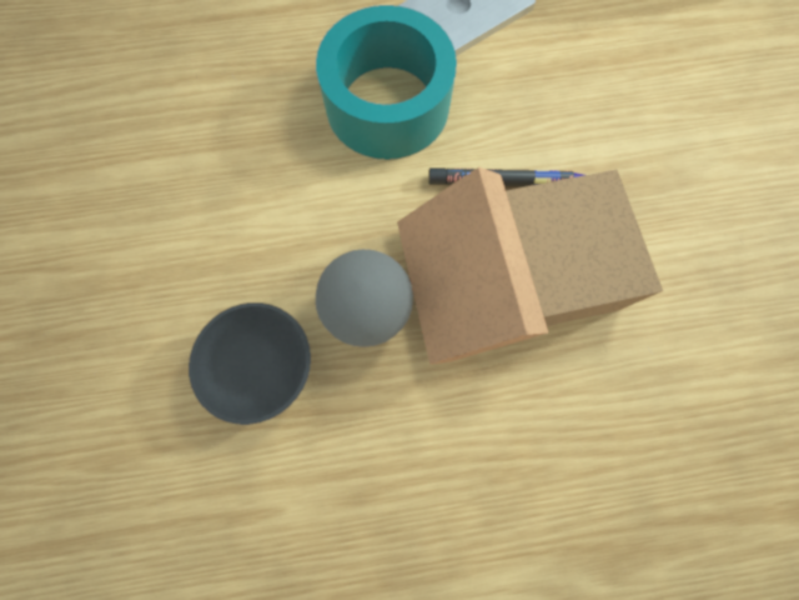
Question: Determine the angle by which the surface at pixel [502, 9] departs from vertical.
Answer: 90°

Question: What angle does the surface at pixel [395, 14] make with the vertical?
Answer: 89°

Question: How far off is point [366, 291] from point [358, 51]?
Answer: 22.0 centimetres

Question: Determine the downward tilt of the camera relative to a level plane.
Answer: 76°

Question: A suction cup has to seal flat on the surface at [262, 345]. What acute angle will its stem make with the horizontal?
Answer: 90°

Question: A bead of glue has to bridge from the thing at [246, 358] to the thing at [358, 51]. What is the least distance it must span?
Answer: 14.7 centimetres

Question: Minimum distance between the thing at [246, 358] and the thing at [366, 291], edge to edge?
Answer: 1.4 centimetres

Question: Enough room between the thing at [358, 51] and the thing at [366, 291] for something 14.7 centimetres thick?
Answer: no

